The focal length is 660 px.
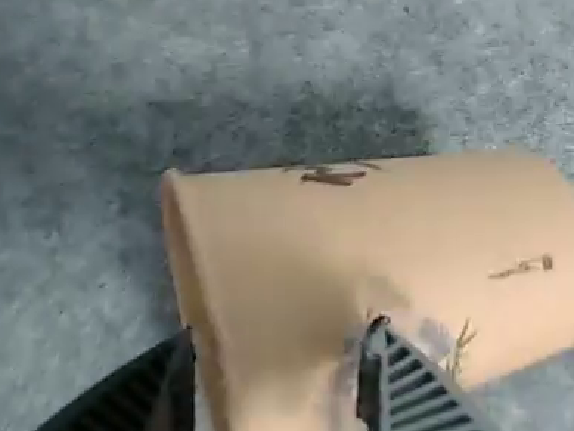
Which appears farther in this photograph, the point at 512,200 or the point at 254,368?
the point at 512,200

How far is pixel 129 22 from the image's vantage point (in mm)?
201

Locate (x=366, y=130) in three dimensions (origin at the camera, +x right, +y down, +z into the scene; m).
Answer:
(0.023, -0.025, 0.202)

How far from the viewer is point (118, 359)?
0.184 meters

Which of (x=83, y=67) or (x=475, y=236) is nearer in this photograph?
(x=475, y=236)

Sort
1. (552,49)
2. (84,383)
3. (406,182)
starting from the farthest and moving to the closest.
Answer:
(552,49) → (84,383) → (406,182)

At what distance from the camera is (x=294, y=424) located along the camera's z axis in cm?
12.9

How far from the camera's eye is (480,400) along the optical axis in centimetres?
19.1

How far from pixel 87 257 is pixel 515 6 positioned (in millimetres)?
148

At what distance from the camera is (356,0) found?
20.8 centimetres

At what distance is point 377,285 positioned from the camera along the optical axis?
0.434 feet

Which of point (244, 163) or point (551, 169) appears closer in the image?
point (551, 169)

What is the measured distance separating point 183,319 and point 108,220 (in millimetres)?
37

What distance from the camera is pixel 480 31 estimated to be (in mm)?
210

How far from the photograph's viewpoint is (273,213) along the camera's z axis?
13.4 cm

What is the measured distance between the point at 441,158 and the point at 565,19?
0.276 feet

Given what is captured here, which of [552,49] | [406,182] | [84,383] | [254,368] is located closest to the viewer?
[254,368]

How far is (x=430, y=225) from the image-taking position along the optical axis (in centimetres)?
14.0

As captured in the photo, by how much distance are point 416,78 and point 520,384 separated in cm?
9.3

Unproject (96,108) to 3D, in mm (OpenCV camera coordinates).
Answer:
(-57, -32, 196)

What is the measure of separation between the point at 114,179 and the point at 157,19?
1.99 inches

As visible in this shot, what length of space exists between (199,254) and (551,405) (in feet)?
0.396

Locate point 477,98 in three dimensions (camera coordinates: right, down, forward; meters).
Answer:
(0.056, -0.035, 0.206)
